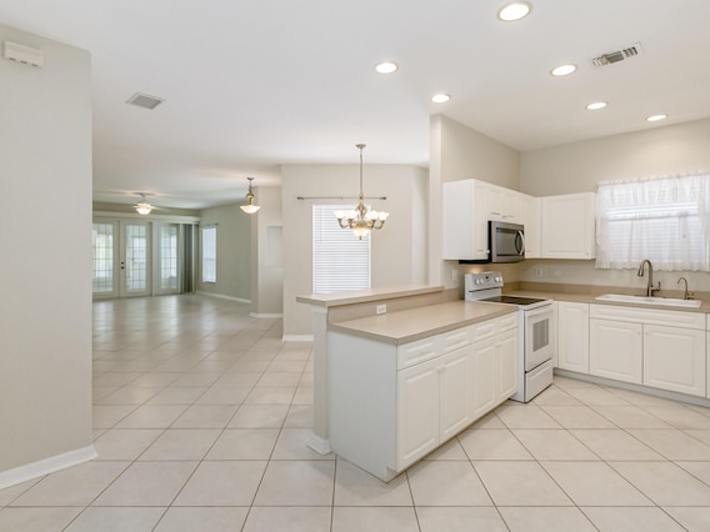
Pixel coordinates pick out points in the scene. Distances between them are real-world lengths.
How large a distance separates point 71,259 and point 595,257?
5033 mm

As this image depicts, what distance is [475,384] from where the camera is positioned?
2950 mm

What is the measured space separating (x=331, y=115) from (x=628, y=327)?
360cm

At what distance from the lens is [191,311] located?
913 centimetres

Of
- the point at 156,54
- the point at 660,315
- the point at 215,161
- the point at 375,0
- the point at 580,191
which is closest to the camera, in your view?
the point at 375,0

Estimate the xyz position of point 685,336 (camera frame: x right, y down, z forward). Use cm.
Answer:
(296, 63, 343)

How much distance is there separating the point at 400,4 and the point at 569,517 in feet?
9.55

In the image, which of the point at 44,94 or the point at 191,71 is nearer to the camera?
the point at 44,94

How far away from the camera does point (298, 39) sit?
2.49m

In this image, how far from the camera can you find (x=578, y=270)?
471cm

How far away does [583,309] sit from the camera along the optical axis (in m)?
4.02

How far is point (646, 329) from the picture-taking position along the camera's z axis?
363 centimetres

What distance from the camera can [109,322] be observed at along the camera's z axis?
7.60 m

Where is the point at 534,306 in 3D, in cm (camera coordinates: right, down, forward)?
(171, 39, 367)

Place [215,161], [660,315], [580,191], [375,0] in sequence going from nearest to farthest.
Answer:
[375,0]
[660,315]
[580,191]
[215,161]

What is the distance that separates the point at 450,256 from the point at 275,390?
7.34 ft

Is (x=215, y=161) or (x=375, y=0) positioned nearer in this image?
(x=375, y=0)

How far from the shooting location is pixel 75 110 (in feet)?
8.34

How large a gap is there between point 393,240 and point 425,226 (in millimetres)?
779

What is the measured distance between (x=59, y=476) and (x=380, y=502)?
6.55 feet

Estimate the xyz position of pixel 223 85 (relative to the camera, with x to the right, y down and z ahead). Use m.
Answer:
(-1.09, -1.49, 3.21)

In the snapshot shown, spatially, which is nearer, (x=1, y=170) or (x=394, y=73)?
(x=1, y=170)

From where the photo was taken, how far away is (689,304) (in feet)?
11.7
